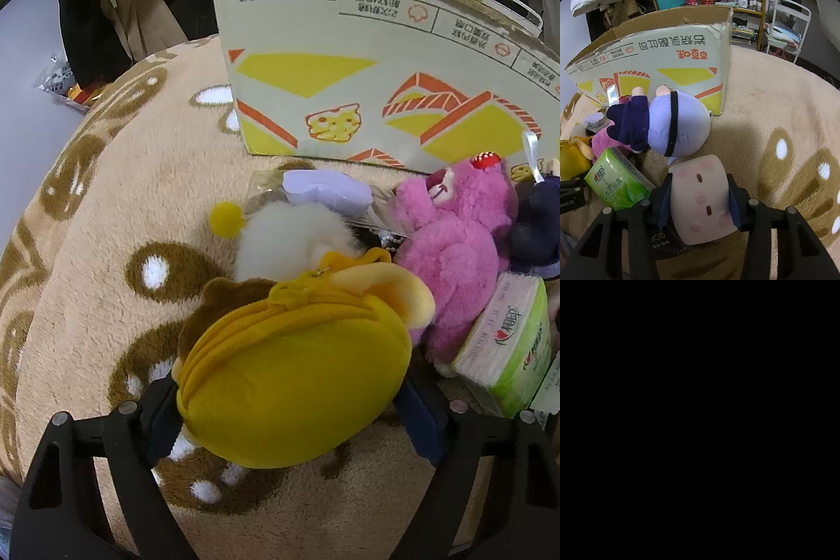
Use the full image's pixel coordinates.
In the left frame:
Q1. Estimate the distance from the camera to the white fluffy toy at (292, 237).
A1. 9.3 cm

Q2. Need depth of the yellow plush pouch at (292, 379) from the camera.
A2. 7.1 cm

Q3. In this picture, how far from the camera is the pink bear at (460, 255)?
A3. 8.6 cm

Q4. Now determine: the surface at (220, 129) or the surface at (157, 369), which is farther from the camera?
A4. the surface at (220, 129)

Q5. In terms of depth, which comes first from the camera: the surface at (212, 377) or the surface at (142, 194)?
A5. the surface at (212, 377)

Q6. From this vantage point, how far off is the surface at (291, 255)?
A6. 9.0 cm

